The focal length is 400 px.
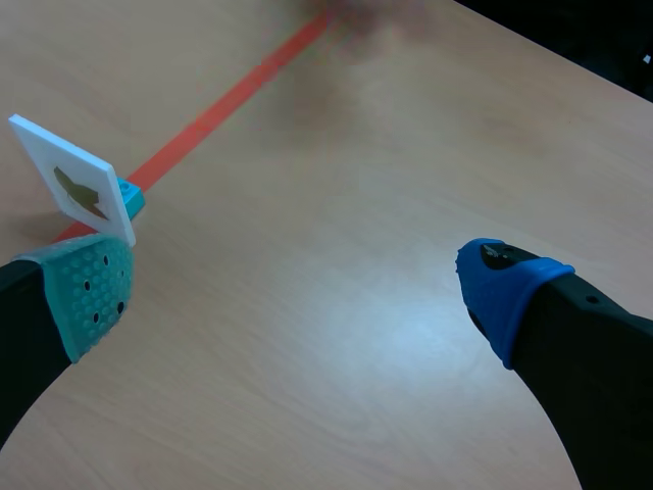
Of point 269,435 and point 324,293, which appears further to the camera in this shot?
point 324,293

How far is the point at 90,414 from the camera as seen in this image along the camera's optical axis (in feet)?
0.81

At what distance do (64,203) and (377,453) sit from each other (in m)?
0.29

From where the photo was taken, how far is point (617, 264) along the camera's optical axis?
376 mm

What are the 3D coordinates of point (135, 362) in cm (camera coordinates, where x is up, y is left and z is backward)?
(-8.1, 13.3, -26.6)

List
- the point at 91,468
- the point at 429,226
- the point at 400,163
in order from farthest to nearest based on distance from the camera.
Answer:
1. the point at 400,163
2. the point at 429,226
3. the point at 91,468

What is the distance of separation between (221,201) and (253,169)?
0.141 feet

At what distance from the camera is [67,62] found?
377 millimetres

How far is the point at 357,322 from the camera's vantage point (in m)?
0.31

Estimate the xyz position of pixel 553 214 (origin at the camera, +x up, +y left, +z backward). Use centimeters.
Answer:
(2.8, -21.9, -39.2)

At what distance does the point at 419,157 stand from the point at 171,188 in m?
0.23

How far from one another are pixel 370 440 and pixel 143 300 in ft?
0.62

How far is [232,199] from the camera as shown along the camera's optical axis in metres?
0.34

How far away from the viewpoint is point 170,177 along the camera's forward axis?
0.34 m

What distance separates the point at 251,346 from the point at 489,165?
0.29m

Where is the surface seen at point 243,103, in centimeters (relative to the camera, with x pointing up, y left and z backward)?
(13.7, 8.8, -39.2)

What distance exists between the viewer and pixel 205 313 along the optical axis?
29.0 cm

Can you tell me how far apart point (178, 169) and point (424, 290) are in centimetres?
23.3

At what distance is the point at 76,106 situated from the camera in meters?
0.35

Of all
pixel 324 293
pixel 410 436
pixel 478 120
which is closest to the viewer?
pixel 410 436

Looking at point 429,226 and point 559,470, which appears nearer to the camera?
point 559,470

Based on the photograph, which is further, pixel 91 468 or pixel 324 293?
pixel 324 293

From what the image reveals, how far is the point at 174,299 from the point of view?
291 mm
